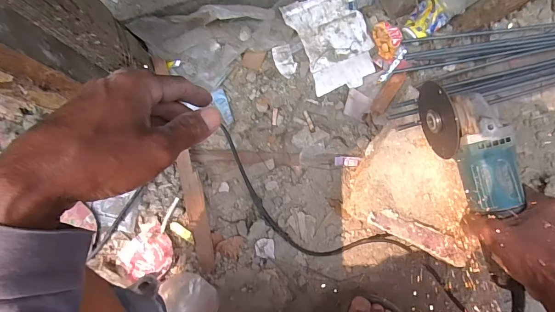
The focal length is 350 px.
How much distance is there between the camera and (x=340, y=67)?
2.015ft

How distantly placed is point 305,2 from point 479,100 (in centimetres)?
33.3

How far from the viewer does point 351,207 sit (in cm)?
51.2

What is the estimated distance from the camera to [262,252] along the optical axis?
581mm

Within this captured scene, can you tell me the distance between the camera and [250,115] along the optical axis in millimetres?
617

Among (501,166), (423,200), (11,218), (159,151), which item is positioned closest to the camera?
(11,218)

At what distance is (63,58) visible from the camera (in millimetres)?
332

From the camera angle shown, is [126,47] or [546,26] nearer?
[126,47]

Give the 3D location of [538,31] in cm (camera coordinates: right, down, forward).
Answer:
(44.3, -21.1, 59.2)

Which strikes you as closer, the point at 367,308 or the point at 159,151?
the point at 159,151

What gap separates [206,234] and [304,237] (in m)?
0.162

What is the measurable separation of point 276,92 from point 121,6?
0.276 m

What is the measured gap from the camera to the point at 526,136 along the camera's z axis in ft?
1.983

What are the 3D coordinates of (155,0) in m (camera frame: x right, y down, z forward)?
(-0.187, -0.238, 0.532)

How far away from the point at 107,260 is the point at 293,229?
1.023 ft

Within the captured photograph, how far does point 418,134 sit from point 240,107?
29.9 centimetres

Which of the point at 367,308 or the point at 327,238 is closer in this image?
the point at 367,308

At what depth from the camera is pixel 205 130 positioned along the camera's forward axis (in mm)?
277

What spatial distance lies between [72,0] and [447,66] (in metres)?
0.569

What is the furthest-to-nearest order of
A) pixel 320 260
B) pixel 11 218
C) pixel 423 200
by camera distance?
pixel 320 260 > pixel 423 200 > pixel 11 218

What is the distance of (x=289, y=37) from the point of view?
620 millimetres

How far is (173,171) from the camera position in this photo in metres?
0.602

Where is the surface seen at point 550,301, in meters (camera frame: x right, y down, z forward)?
(0.278, 0.149, 0.356)
